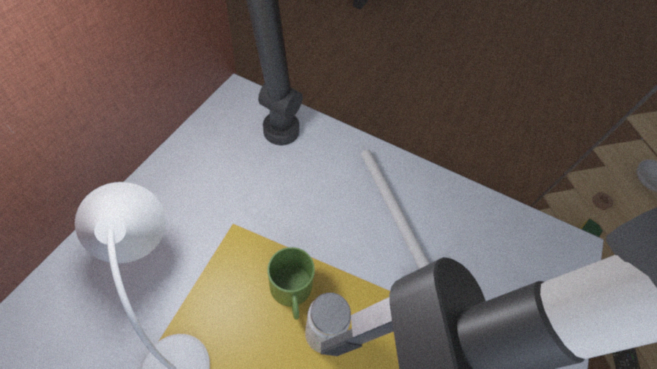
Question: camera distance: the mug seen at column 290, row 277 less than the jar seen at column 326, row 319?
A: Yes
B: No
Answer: B

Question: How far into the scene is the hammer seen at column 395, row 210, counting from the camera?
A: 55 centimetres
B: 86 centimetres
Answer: B

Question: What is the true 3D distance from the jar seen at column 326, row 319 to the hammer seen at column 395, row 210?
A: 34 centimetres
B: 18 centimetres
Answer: A

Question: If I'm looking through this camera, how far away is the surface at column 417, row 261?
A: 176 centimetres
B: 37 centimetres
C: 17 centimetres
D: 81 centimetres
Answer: D

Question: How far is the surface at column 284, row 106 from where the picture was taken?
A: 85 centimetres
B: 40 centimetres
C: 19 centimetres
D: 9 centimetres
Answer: A

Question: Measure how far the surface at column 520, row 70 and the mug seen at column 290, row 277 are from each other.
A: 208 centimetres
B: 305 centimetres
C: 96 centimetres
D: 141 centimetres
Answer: A

